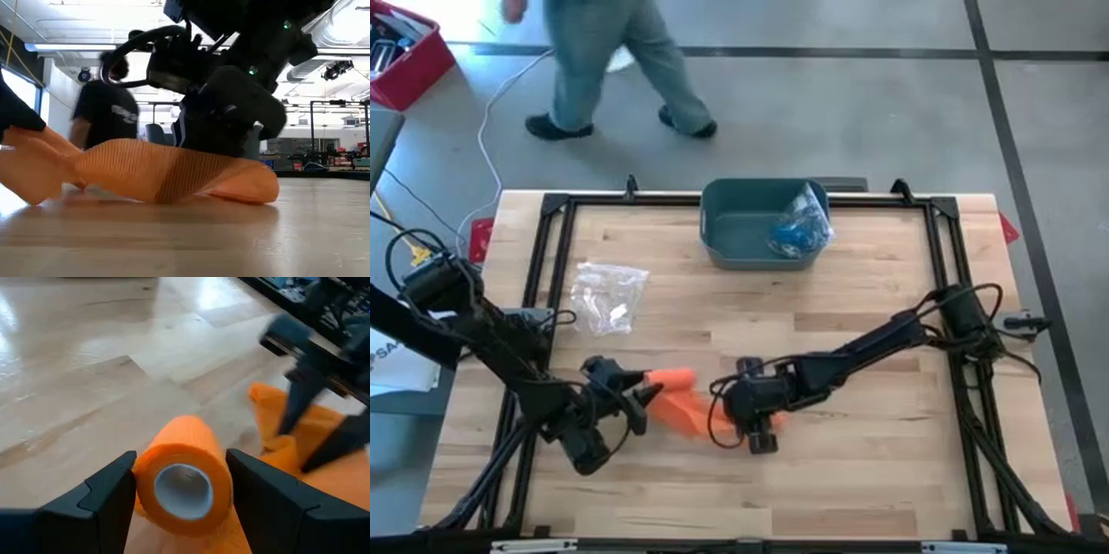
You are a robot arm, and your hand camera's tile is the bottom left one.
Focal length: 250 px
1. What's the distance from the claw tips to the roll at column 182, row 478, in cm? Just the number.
1.8
